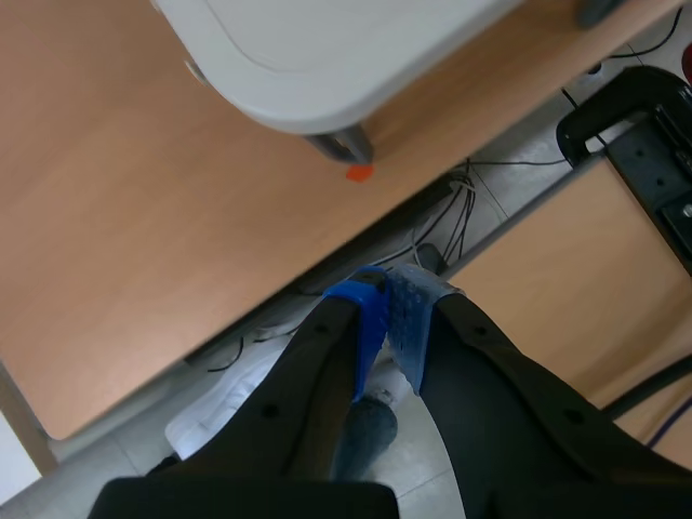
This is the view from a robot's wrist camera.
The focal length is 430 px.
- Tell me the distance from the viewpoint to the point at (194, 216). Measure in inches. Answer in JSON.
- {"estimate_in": 18.1}
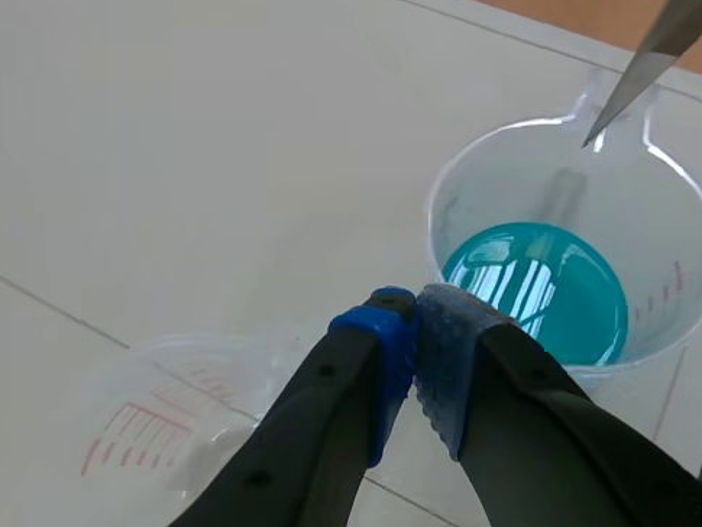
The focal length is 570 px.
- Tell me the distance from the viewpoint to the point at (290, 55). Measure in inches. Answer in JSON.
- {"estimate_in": 13.4}
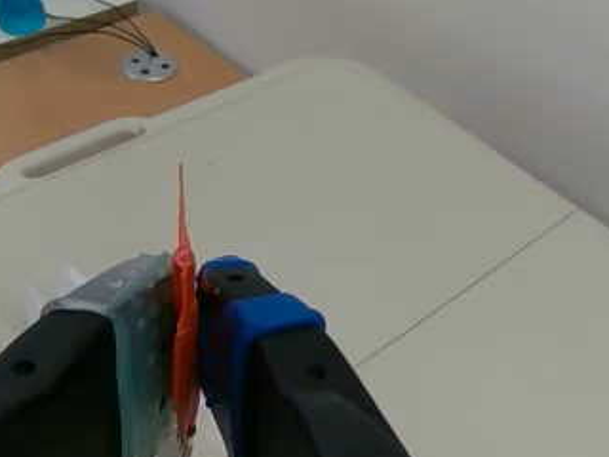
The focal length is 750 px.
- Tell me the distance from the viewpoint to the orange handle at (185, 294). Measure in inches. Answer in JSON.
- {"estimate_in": 4.8}
